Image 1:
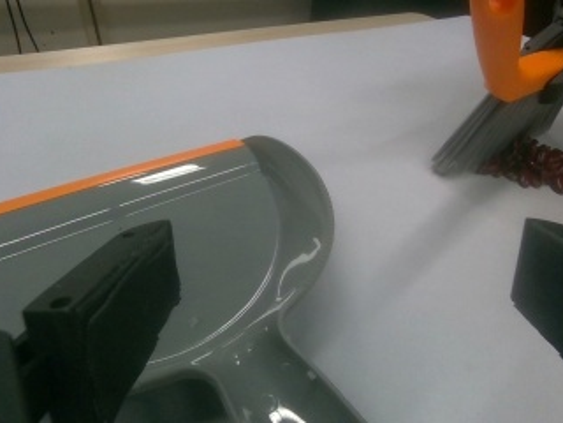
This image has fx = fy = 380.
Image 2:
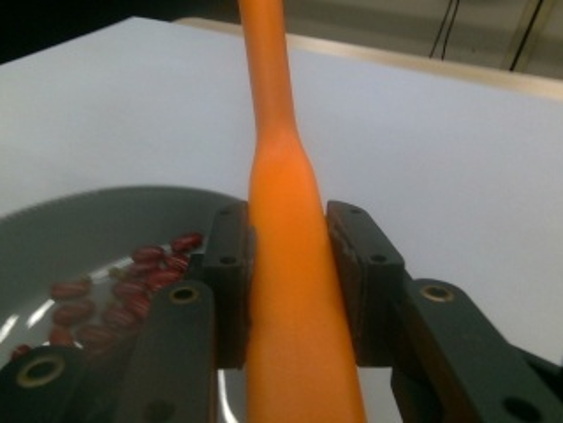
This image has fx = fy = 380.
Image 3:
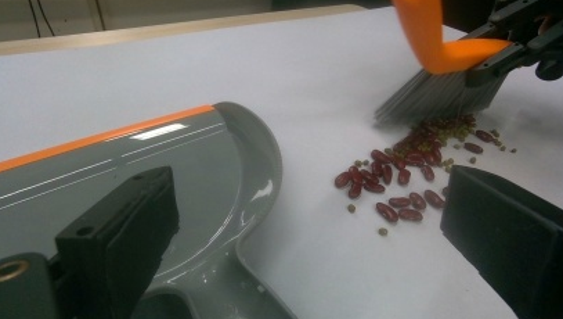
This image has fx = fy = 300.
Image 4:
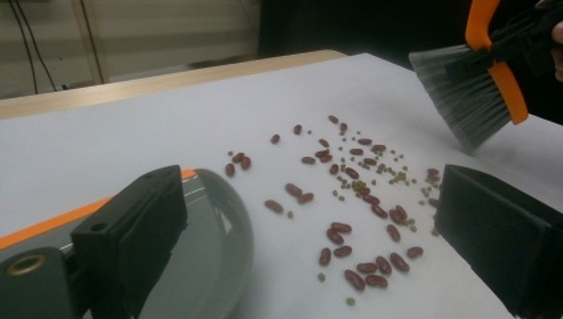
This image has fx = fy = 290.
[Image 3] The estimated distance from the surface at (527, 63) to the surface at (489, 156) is 8 centimetres.
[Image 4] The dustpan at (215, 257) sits 20 centimetres from the camera.
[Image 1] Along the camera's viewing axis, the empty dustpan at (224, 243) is 19 centimetres out.
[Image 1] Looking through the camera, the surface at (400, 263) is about 19 centimetres away.
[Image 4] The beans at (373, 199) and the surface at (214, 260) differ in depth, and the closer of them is the surface at (214, 260).
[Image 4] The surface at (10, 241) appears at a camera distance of 18 centimetres.
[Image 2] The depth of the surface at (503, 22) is 119 centimetres.
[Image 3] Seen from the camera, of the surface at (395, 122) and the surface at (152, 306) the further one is the surface at (395, 122).
